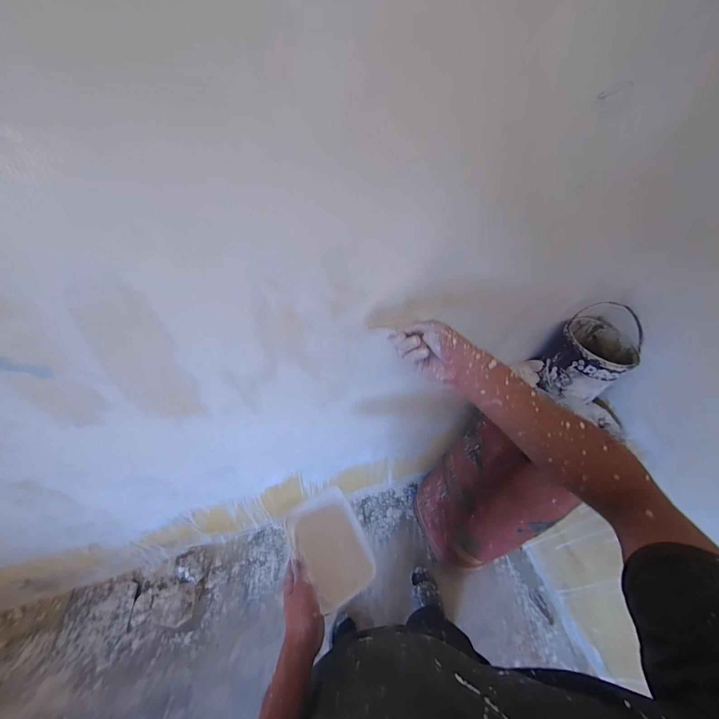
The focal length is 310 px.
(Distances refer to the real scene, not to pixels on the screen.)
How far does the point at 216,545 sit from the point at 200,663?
34.6 cm

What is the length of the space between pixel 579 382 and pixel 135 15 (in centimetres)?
109.2

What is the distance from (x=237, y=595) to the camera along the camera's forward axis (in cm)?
116.3

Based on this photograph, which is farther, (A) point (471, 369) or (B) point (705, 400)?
(B) point (705, 400)

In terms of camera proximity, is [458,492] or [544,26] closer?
[544,26]

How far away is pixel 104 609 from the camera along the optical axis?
108.2 centimetres

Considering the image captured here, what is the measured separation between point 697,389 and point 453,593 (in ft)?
3.543

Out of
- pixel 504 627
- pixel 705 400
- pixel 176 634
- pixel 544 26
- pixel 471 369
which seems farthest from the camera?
pixel 504 627

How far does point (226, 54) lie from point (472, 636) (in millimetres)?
1734

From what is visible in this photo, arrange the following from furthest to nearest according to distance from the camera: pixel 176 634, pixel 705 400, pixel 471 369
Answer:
pixel 176 634, pixel 705 400, pixel 471 369

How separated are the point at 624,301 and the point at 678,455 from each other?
1.612ft

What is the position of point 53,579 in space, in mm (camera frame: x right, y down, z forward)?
(-1018, 731, 1015)

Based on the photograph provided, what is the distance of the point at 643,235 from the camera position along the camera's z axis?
74.3 centimetres

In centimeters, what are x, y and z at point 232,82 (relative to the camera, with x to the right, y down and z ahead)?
(-19.0, -41.3, 45.5)

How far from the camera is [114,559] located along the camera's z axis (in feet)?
3.359

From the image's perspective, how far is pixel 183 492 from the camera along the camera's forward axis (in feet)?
2.963

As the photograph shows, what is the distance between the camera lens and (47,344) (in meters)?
0.467

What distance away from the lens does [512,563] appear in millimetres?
1328

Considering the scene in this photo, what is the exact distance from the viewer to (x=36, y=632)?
3.374 ft

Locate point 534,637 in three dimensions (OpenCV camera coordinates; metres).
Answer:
(0.669, 1.063, 1.167)

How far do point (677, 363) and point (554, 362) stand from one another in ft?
0.855

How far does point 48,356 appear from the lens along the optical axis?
0.478 m

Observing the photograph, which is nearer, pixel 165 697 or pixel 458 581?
pixel 165 697
